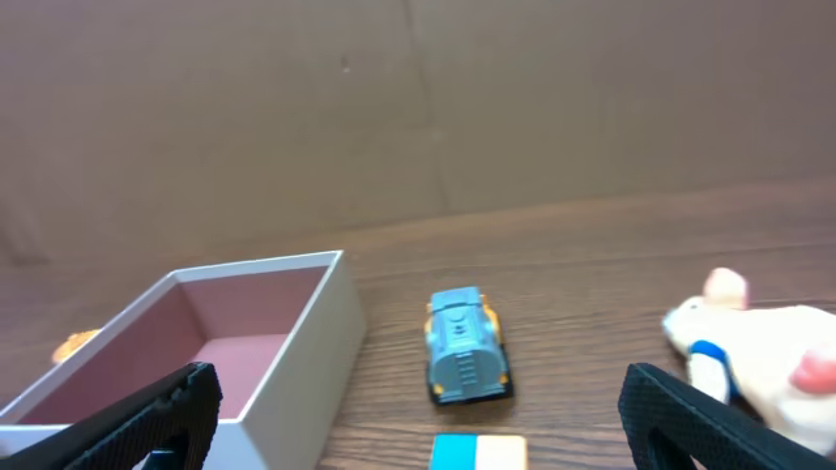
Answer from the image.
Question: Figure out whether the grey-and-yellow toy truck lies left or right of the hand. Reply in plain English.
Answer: In the photo, the grey-and-yellow toy truck is found to the right of the gripper.

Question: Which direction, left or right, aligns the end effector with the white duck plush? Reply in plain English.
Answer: The lateral correction needed for the white duck plush is to the right.

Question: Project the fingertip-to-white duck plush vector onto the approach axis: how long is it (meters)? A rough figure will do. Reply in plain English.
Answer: The approach-axis offset between the TCP and the white duck plush is 0.12 m.

